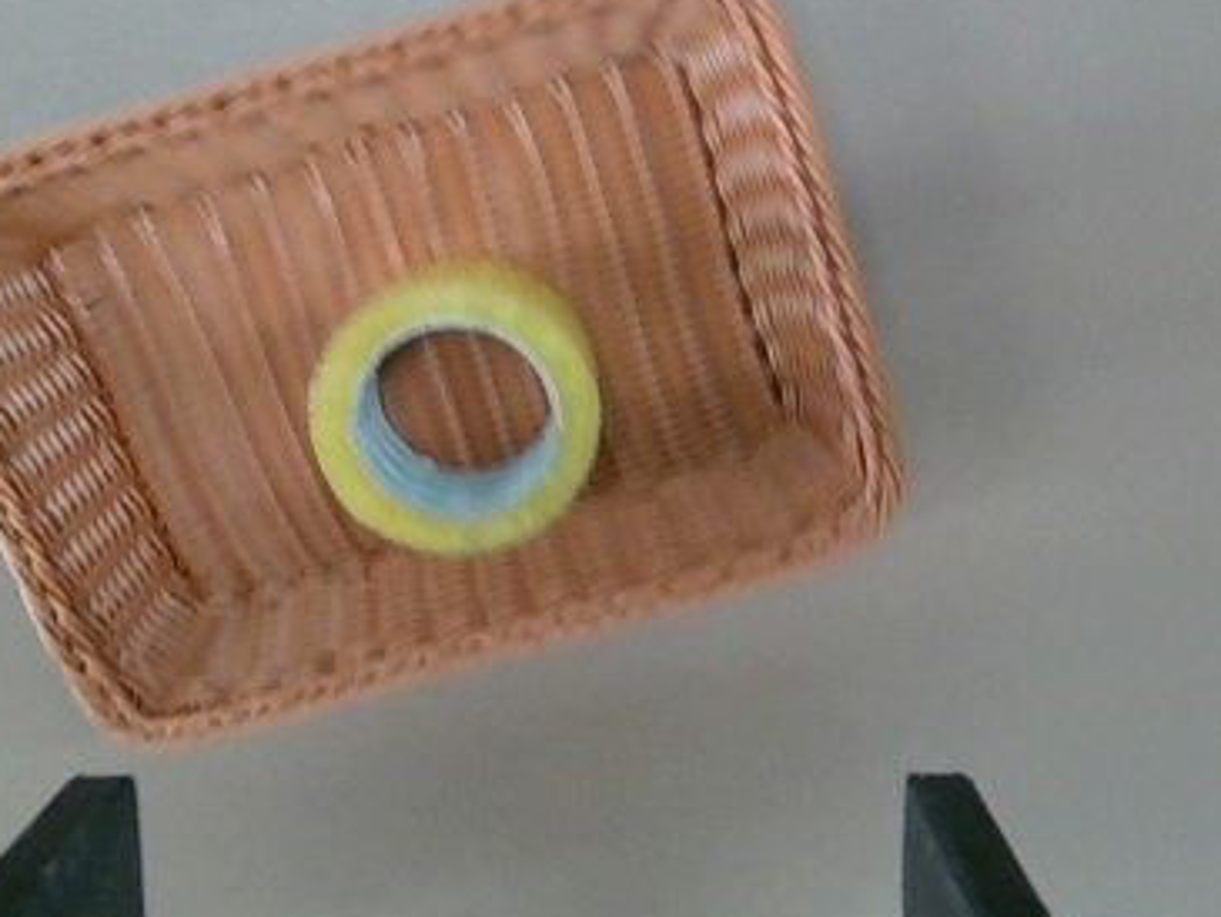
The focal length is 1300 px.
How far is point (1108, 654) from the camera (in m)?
0.593
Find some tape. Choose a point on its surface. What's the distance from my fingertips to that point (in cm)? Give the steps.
Where the fingertips would meet: at (527, 802), depth ≈ 16.4 cm
Tape: at (416, 500), depth ≈ 51.6 cm
Forward = object depth − fingertip depth = 51.6 − 16.4 = 35.2 cm
Right of the fingertips ≈ -6.6 cm
Down from the fingertips ≈ 1.2 cm
Straight-line distance = √(forward² + right² + down²) = √(35.2² + (-6.6)² + 1.2²) = 35.8 cm
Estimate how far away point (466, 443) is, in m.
0.559
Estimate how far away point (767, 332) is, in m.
0.543
